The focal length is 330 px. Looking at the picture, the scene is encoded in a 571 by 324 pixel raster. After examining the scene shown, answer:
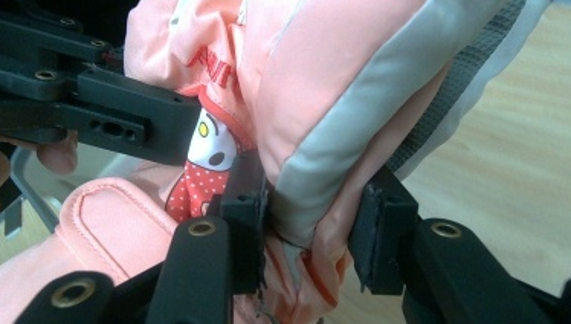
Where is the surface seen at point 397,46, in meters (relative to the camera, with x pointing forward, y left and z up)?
(0.062, -0.021, 0.021)

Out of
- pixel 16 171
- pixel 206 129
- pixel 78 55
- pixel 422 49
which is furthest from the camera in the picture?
pixel 16 171

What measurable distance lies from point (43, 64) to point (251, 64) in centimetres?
9.1

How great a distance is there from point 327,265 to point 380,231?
2.1 centimetres

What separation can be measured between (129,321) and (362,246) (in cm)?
5.6

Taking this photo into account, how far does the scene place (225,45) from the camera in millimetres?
92

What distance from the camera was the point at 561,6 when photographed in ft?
1.074

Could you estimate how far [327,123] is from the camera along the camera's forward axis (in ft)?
0.234

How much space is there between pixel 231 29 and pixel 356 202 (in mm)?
59

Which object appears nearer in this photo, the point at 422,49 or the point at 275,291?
the point at 422,49

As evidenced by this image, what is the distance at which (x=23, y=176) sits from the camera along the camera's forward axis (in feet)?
1.008

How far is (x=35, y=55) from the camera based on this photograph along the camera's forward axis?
0.393 feet

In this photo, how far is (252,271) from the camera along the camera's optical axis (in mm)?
79

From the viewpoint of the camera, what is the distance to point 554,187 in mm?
242

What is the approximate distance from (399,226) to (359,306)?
0.595 feet

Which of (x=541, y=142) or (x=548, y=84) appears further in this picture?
(x=548, y=84)

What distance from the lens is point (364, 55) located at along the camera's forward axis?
0.064 metres

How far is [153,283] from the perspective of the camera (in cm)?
6.6

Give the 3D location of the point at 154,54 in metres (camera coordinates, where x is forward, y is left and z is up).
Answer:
(0.093, 0.037, 0.031)

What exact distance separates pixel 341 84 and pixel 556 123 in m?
0.283

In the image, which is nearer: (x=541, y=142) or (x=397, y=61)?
(x=397, y=61)

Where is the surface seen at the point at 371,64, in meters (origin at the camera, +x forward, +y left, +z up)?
(0.064, -0.016, 0.018)

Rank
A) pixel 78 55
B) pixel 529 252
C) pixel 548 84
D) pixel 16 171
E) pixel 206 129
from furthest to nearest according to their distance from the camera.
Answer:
pixel 16 171 → pixel 548 84 → pixel 529 252 → pixel 78 55 → pixel 206 129
